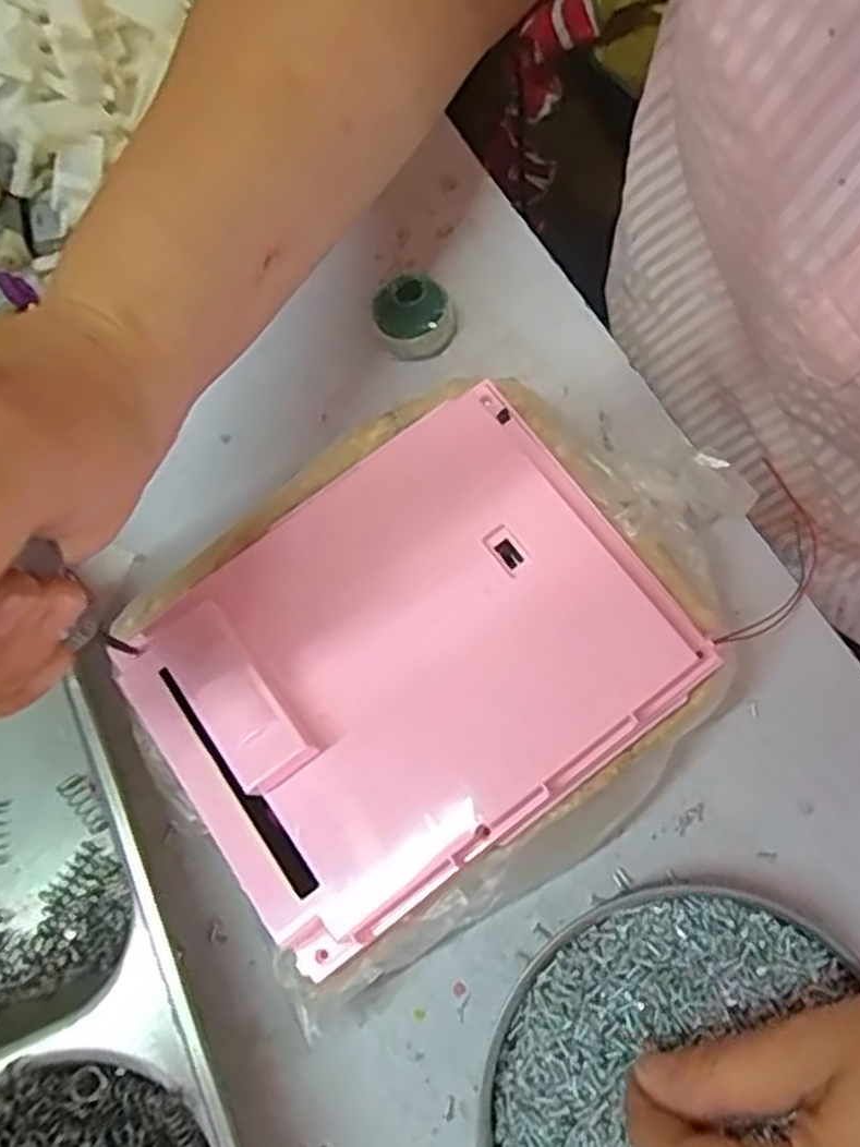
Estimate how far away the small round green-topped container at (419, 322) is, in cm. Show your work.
Edges: (413, 273), (413, 361)
Physical span ~ 3.6 cm
Span in the image = 361 - 273 = 88 px
Focal length ~ 830 px
Depth = focal length * physical span / span in the image = 830 * 3.6 / 88 = 34.0 cm
